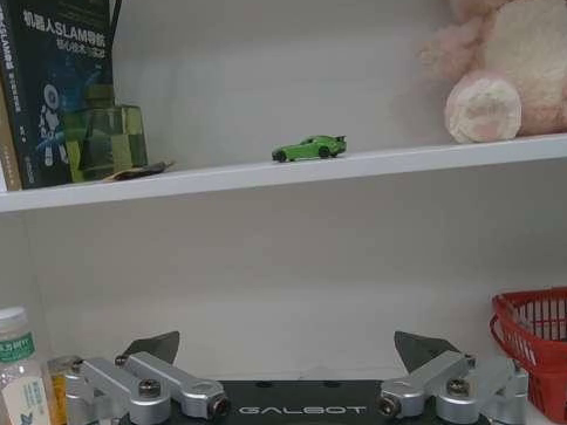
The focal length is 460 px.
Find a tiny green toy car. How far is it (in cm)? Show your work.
Position in the image: (309, 150)
Opposite edges: (272, 151), (346, 144)
Size in the image = sqrt((346 - 272)**2 + (151 - 144)**2) = 74 px
Physical size ~ 7.9 cm
Distance = focal length * physical size / size in the image = 460 * 7.9 / 74 = 49.1 cm
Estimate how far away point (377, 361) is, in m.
0.729
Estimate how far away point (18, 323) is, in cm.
54.8
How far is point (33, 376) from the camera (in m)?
0.552
